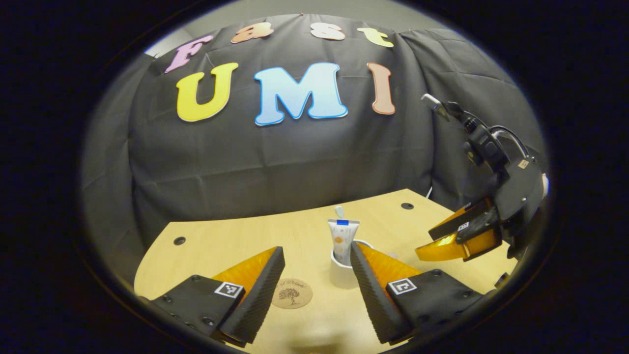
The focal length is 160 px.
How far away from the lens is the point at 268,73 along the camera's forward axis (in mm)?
488

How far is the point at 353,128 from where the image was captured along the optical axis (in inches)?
24.62

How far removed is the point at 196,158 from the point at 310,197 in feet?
1.803

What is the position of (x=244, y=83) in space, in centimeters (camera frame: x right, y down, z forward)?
(-28.7, -46.1, 48.6)

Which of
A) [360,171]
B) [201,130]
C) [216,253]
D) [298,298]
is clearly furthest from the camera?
[360,171]

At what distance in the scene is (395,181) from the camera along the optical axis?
754 millimetres

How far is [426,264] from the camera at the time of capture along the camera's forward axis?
28.4 centimetres

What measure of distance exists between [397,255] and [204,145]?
0.824 metres

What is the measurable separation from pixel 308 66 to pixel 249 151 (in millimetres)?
489

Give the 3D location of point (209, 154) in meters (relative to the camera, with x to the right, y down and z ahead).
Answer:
(-0.440, -0.126, 0.545)

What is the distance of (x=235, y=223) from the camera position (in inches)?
21.81

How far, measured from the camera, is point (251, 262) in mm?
103

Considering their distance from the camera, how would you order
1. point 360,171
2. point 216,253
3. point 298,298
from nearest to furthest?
point 298,298, point 216,253, point 360,171

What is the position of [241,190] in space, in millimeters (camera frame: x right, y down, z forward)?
(-313, 46, 622)

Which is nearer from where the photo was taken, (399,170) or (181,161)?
(181,161)

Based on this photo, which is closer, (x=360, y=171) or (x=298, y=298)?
(x=298, y=298)

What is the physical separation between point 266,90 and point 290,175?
41.7cm

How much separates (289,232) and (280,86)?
0.633 meters

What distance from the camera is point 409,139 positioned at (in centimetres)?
69.0

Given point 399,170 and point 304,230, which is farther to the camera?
point 399,170

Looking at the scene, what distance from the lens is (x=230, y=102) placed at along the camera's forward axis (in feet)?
1.642

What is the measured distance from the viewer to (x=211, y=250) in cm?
39.1

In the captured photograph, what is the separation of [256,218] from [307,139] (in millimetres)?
417
